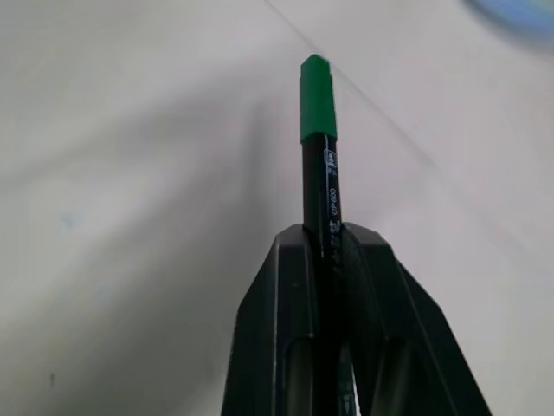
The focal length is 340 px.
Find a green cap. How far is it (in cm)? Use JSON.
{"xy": [318, 97], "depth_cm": 10.9}
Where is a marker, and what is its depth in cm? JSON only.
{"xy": [322, 195], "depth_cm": 9.3}
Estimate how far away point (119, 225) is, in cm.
16.6
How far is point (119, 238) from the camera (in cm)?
16.4
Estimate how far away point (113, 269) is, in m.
0.159
